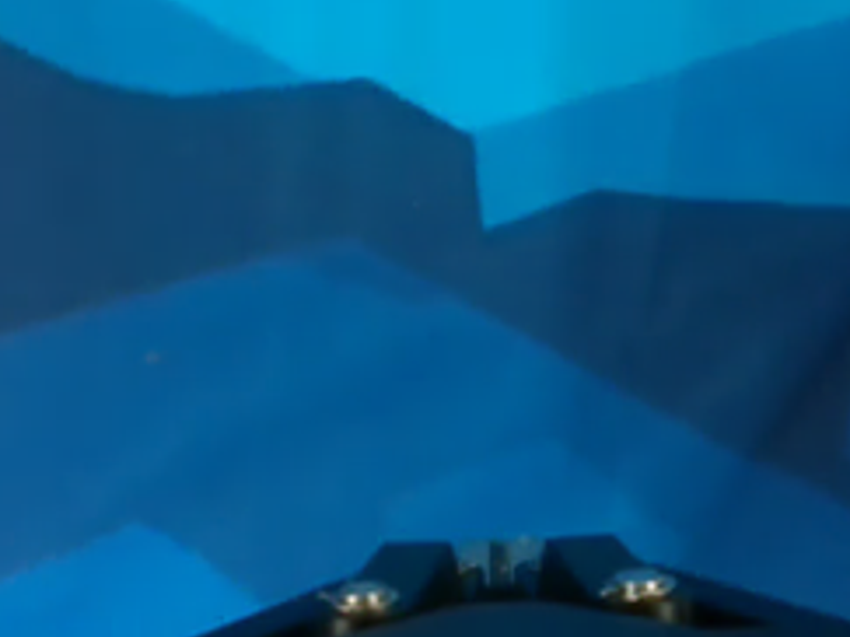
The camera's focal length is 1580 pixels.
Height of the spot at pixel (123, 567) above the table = 0.0 inches.
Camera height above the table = 15.5 inches.
